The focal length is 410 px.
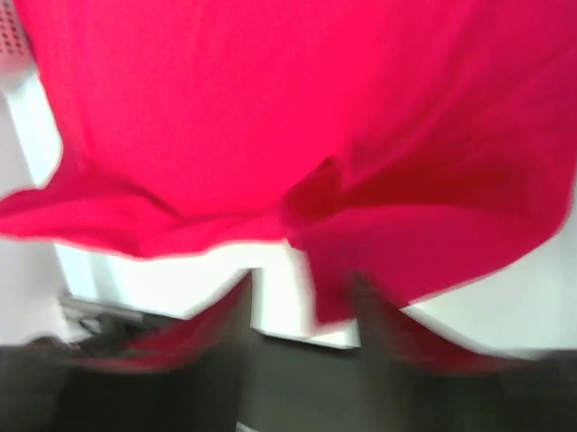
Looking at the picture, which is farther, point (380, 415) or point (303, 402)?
point (303, 402)

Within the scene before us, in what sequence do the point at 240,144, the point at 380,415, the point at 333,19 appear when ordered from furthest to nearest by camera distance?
the point at 240,144, the point at 333,19, the point at 380,415

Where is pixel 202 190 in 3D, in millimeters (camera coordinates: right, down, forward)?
(-83, -25, 402)

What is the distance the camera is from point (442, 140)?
230 mm

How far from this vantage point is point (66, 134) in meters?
0.57

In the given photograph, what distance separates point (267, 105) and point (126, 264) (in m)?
0.39

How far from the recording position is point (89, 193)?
509 millimetres

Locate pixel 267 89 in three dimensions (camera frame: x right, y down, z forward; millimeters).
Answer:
(-16, -95, 307)

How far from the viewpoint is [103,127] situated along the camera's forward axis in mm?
506

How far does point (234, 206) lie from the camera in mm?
378

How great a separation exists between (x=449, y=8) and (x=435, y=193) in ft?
0.32

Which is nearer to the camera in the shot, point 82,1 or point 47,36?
point 82,1

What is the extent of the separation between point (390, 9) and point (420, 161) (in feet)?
0.29

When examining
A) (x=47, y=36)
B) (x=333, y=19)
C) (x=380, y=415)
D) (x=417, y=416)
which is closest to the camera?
(x=417, y=416)

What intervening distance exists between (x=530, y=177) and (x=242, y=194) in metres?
0.23

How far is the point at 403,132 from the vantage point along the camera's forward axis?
24.4 centimetres

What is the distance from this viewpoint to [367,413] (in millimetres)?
102

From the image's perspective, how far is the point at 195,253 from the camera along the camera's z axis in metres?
0.43

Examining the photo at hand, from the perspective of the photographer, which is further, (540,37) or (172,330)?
(540,37)

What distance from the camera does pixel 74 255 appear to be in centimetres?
73.7

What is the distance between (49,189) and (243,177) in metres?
0.33

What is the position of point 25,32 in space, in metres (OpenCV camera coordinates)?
(-0.374, -0.261, 0.595)

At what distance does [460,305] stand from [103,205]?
411 millimetres
